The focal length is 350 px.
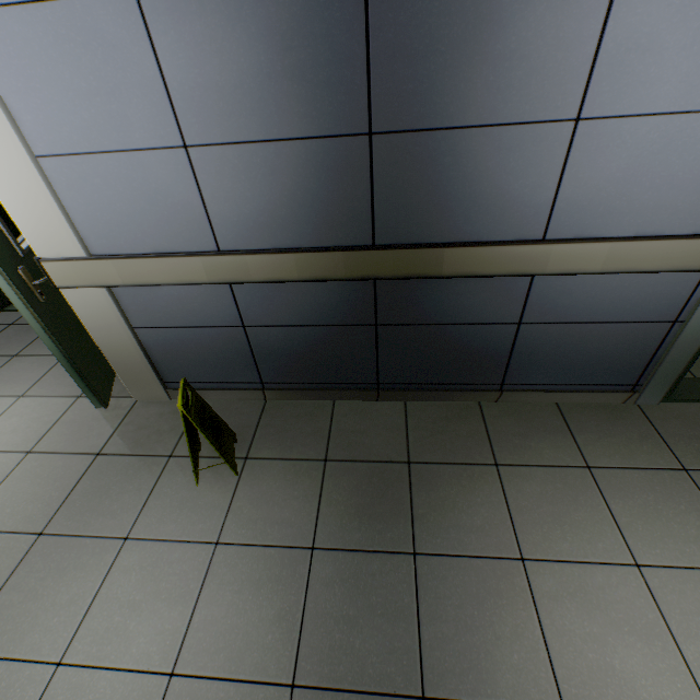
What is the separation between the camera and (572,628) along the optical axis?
4.73ft

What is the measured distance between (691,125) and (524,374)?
137 cm

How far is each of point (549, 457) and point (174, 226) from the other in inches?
95.4

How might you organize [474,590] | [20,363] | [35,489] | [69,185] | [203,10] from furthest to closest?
1. [20,363]
2. [35,489]
3. [69,185]
4. [474,590]
5. [203,10]

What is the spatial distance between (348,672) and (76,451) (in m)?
2.12

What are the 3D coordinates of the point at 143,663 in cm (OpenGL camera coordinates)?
(-85, -130, -145)

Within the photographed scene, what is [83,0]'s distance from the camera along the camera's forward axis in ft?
4.15

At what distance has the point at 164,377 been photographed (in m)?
2.51

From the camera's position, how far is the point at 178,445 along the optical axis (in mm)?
2293

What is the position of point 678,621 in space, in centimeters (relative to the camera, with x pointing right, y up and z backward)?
(135, -111, -143)

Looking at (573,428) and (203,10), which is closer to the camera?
(203,10)

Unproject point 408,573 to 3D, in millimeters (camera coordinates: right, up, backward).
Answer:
(273, -1044, -1634)

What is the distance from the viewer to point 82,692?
1393mm

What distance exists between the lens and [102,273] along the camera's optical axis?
193 cm

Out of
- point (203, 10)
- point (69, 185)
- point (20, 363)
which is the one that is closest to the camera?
point (203, 10)

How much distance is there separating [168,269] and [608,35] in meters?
2.10

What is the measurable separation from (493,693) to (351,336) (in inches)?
66.6

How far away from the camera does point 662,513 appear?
69.3 inches

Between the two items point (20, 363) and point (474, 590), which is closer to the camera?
point (474, 590)

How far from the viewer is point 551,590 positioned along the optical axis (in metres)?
1.55

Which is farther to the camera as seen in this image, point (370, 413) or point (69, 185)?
point (370, 413)

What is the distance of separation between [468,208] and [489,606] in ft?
5.81

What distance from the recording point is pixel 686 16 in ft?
3.86
